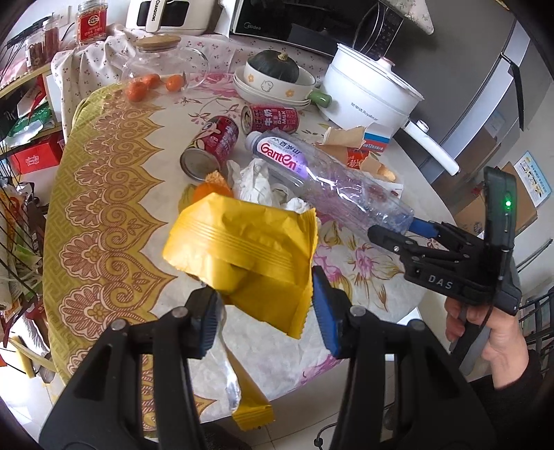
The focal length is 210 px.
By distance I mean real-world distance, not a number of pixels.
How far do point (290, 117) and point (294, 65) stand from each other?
144mm

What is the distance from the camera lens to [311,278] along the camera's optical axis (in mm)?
108

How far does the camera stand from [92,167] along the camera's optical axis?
0.209 metres

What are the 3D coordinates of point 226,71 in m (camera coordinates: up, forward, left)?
(0.371, 0.441, 0.105)

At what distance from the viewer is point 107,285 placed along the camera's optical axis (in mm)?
152

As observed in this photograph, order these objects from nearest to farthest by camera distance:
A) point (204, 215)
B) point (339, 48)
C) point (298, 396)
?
point (204, 215), point (339, 48), point (298, 396)

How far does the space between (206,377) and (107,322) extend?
0.101 meters

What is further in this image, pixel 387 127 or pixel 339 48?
pixel 339 48

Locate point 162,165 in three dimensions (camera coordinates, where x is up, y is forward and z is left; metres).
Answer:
(0.068, 0.246, 0.136)

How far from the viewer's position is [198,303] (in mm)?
84

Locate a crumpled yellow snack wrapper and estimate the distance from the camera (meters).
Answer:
[242,249], 0.100 meters

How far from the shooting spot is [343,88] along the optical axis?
0.357 meters

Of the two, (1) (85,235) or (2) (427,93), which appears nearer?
(1) (85,235)

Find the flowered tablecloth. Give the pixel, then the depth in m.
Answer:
(364, 266), 0.248 m

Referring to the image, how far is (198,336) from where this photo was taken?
0.067 m

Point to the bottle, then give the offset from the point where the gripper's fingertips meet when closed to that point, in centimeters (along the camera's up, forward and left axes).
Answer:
[311,172], offset (8.5, 9.9, -4.9)

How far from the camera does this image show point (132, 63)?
239mm

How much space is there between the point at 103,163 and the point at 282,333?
0.301m

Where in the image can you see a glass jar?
(162, 62)

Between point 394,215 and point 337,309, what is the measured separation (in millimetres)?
180

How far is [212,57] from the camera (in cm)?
39.8
